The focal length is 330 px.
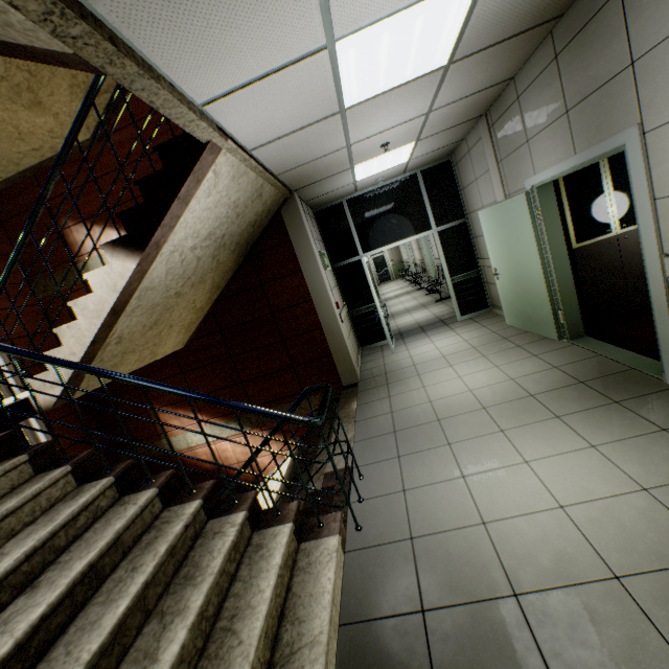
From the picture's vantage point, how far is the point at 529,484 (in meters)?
2.44

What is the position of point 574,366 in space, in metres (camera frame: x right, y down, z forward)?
(2.75, 0.37, 3.84)

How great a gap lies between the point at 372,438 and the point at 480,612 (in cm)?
210

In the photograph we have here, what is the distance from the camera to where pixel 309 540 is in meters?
2.40

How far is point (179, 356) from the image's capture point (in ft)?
19.9

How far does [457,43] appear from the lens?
271 cm

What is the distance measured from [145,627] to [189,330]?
430cm

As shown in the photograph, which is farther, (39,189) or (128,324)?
(39,189)

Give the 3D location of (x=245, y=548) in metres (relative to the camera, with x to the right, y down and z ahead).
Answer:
(-0.61, 1.46, 2.29)

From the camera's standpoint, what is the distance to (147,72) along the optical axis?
179cm

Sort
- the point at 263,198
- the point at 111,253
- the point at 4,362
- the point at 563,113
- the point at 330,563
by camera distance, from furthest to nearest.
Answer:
the point at 4,362, the point at 263,198, the point at 563,113, the point at 111,253, the point at 330,563

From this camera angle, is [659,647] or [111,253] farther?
[111,253]

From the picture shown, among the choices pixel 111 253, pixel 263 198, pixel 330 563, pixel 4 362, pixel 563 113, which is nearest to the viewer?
pixel 330 563

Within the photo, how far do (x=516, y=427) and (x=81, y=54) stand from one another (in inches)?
154

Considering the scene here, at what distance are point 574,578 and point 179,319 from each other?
479 cm

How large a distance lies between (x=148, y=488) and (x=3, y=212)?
6.37 m

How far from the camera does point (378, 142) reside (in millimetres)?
4391

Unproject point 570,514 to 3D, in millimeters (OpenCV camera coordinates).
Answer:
(1486, 1137, 2109)

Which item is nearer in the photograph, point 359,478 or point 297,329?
point 359,478

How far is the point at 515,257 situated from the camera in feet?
16.1

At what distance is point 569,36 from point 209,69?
10.0ft

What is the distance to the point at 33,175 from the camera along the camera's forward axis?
18.4 feet

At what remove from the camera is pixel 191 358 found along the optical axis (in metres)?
6.04
